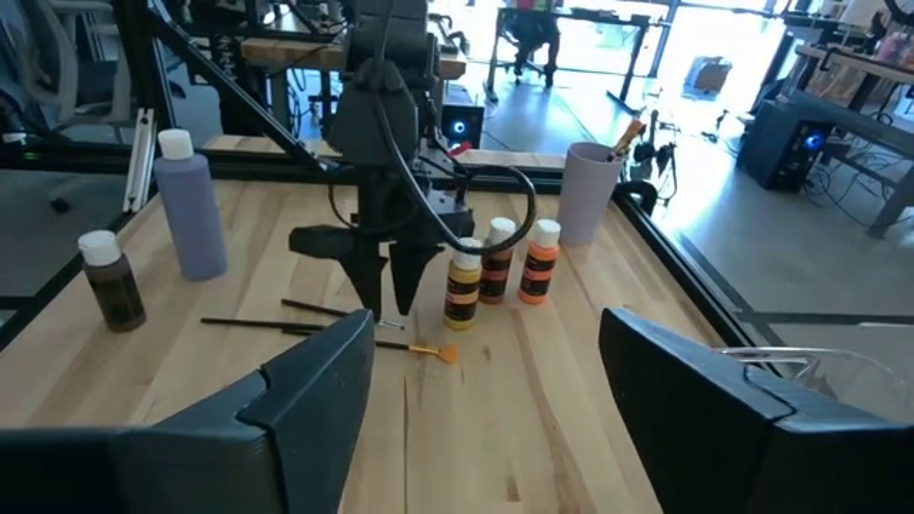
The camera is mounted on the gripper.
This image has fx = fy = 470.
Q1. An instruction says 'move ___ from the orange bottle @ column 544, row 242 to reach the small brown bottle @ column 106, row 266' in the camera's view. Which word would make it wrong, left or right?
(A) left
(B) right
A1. (B)

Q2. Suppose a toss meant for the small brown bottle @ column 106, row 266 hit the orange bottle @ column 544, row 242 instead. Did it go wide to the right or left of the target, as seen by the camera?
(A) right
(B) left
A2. (A)

